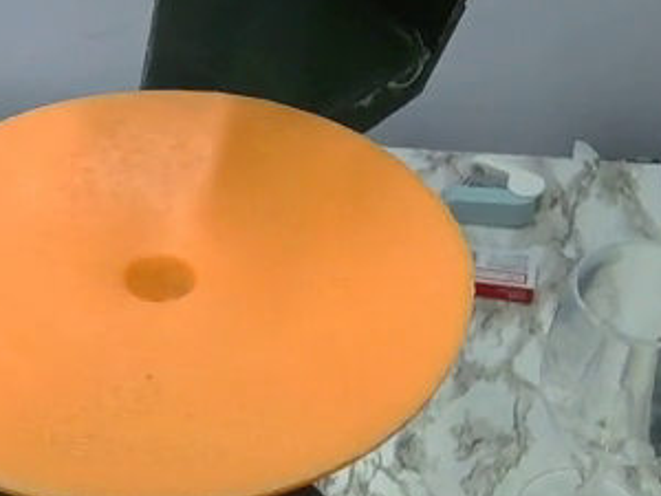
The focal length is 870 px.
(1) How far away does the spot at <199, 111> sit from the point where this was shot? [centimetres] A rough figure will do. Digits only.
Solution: 13
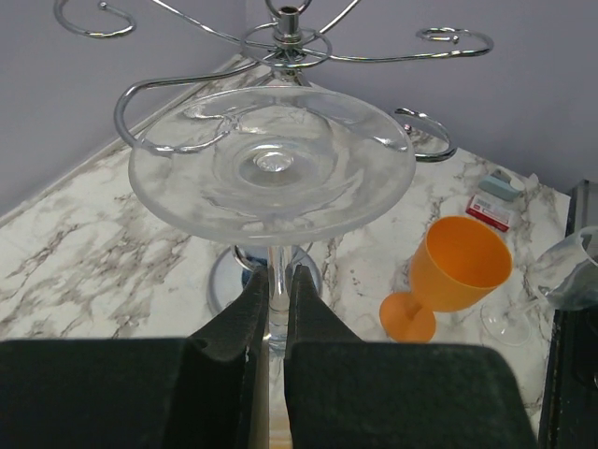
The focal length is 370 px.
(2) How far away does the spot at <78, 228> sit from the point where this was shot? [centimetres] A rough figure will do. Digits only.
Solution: 50
